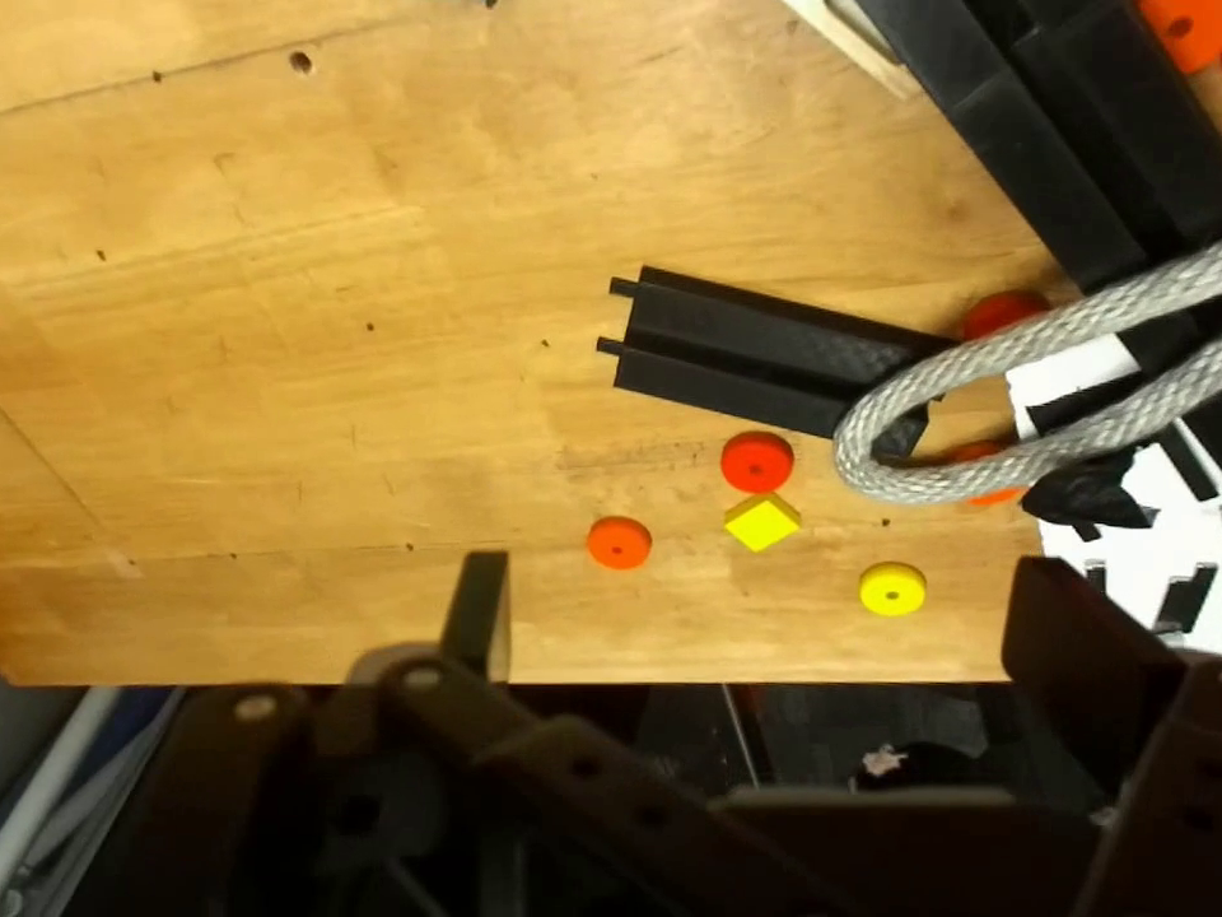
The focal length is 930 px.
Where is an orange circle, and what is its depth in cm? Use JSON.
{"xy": [618, 541], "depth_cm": 54.8}
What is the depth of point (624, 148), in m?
0.40
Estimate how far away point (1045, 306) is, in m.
0.41
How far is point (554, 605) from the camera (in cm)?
61.6
